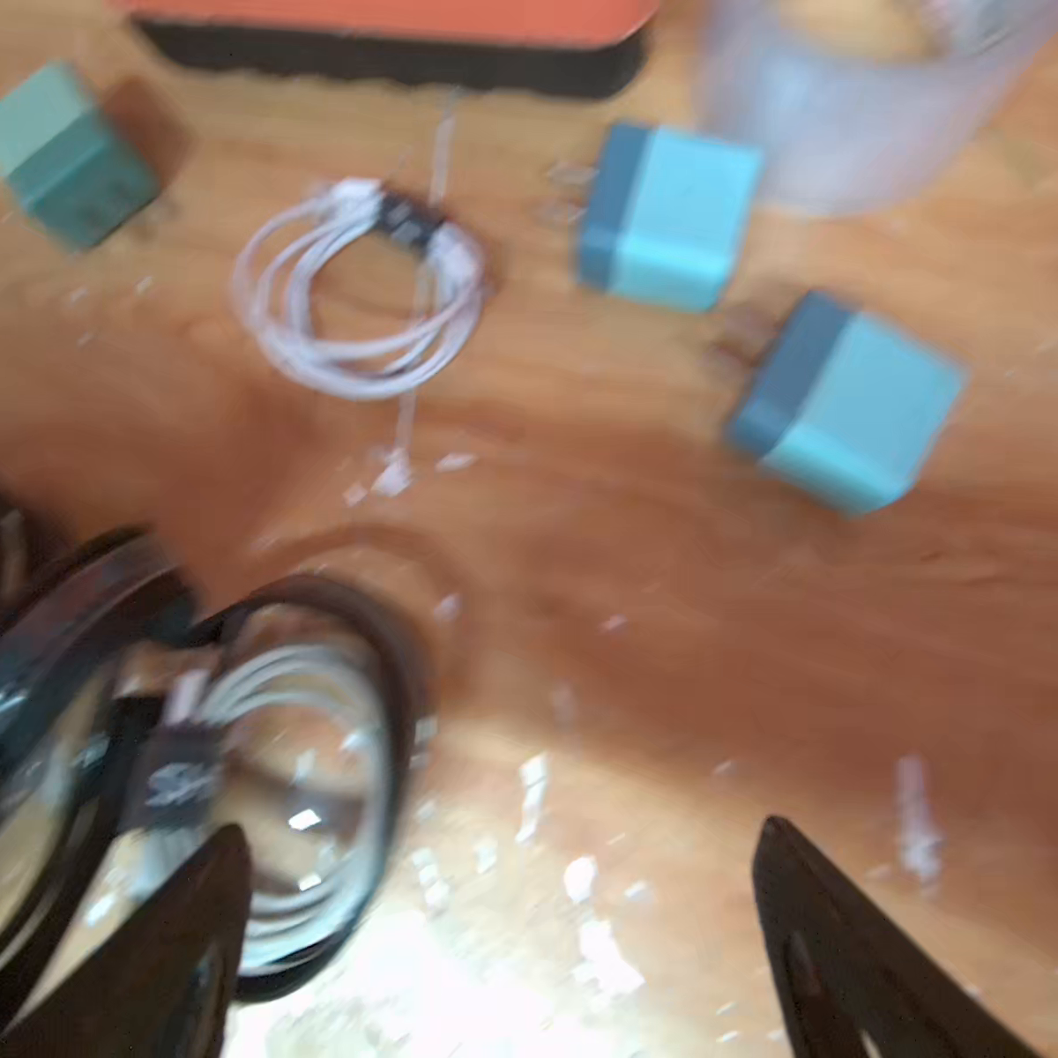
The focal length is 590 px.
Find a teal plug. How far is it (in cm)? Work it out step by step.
Location: (76, 174)
Opposite edges: (15, 198), (110, 124)
Apparent size = √((110 − 15)² + (198 − 124)²) = 120 px
Actual size ≈ 4.1 cm
Distance = focal length × actual size ÷ apparent size = 590 × 4.1 ÷ 120 = 20.2 cm
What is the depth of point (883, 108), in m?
0.160
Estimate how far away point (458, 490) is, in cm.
19.3
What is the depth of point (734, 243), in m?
0.169
